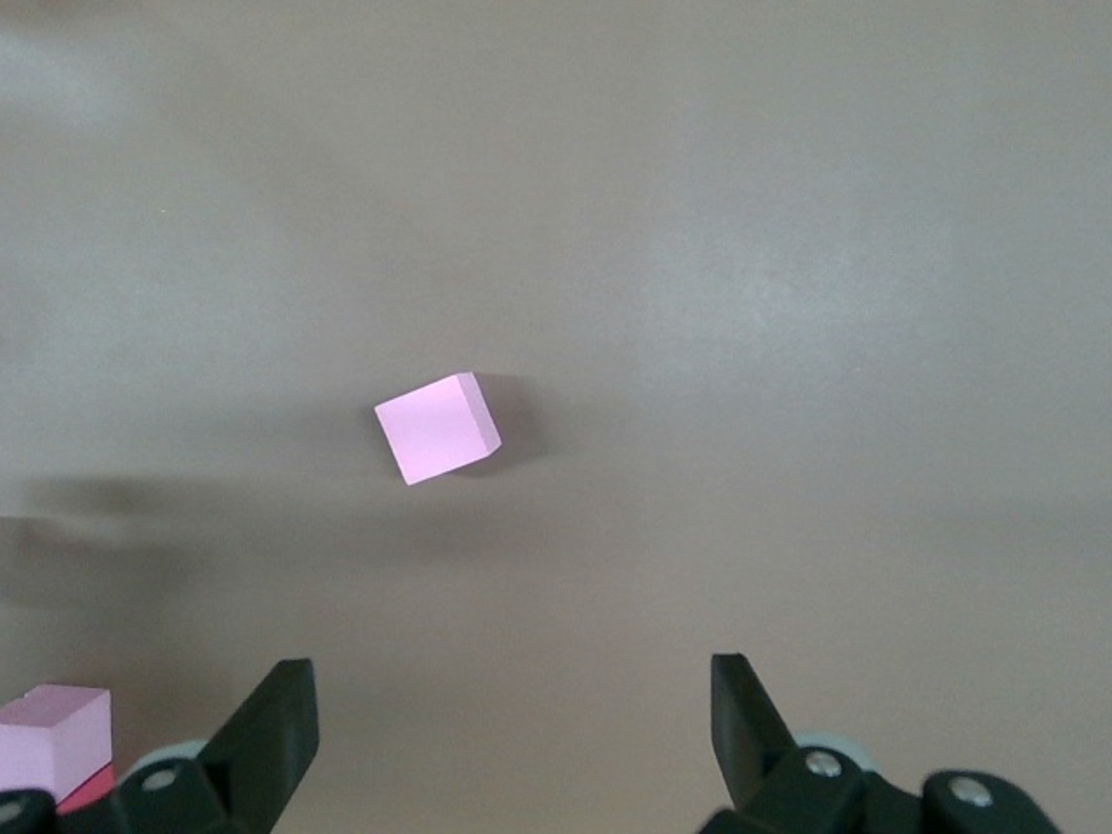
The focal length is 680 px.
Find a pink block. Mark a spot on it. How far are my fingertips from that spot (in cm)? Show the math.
Where the fingertips would meet: at (516, 664), depth ≈ 16.4 cm
Pink block: at (438, 426), depth ≈ 45.2 cm
Ahead = object depth - fingertip depth = 45.2 - 16.4 = 28.8 cm
Right of the fingertips ≈ -7.1 cm
Down from the fingertips ≈ -5.5 cm
Total distance = √(ahead² + right² + down²) = √(28.8² + (-7.1)² + (-5.5)²) = 30.2 cm
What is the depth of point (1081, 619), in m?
0.492
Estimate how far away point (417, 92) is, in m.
0.491
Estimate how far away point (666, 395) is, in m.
0.499
